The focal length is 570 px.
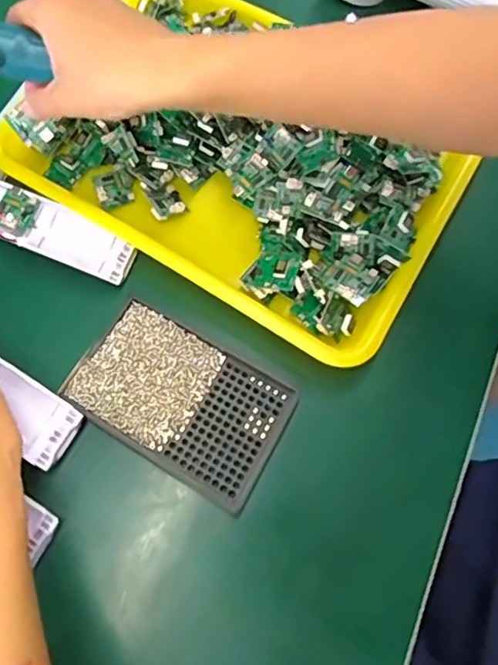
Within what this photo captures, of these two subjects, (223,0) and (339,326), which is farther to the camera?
(223,0)

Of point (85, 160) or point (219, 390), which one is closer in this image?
point (219, 390)

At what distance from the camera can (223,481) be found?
37.0 centimetres

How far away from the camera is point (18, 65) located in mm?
337

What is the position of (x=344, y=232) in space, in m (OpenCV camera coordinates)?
(0.065, -0.072, 0.406)

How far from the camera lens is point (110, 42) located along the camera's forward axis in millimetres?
310

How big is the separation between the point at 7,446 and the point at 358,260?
0.260 metres

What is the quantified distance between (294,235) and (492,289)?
165 millimetres

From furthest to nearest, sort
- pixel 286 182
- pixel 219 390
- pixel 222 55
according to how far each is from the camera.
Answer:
pixel 286 182, pixel 219 390, pixel 222 55

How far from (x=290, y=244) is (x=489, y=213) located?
163 millimetres

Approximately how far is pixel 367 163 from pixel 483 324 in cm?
14.9

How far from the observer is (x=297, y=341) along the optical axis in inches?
15.42

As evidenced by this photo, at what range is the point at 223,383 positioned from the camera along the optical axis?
0.390 meters

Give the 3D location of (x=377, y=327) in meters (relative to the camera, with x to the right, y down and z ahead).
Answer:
(0.087, -0.006, 0.414)

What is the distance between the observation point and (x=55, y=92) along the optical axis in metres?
0.340

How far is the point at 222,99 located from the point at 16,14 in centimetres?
14.7

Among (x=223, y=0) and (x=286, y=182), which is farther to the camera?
(x=223, y=0)

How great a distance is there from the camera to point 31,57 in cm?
33.4

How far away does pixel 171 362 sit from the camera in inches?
15.10

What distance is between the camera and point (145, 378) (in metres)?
0.377

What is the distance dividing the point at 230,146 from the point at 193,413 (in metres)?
0.208

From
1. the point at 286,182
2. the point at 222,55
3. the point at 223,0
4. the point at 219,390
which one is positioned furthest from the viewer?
the point at 223,0

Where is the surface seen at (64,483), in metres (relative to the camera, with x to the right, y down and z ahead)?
(-0.133, 0.106, 0.402)
